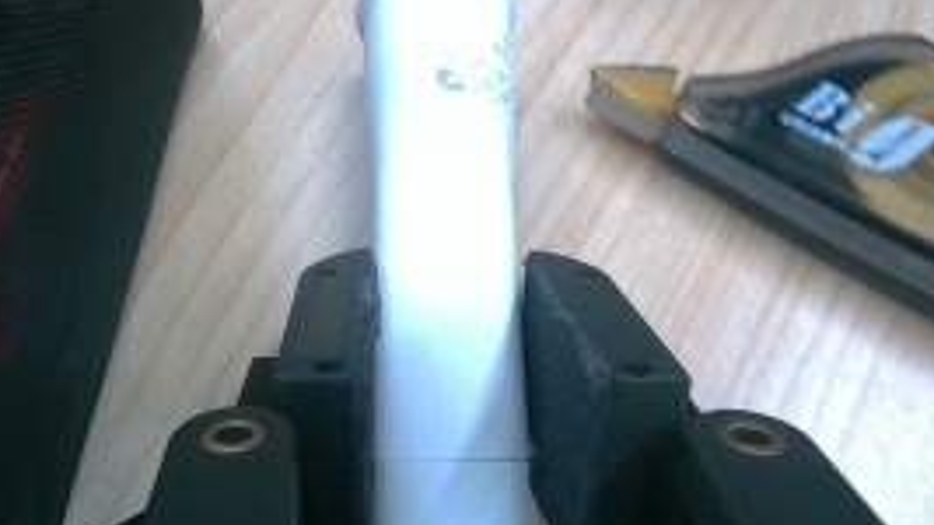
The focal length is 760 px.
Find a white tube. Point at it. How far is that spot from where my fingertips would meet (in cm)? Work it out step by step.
Where the fingertips would meet: at (442, 345), depth ≈ 11.4 cm
White tube: at (435, 5), depth ≈ 10.1 cm
Forward = object depth - fingertip depth = 10.1 - 11.4 = -1.3 cm
Right of the fingertips ≈ -0.2 cm
Down from the fingertips ≈ -4.6 cm
Distance = √(forward² + right² + down²) = √((-1.3)² + (-0.2)² + (-4.6)²) = 4.8 cm
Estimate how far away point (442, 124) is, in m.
0.098
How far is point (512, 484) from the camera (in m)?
0.088
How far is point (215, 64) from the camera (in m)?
0.146
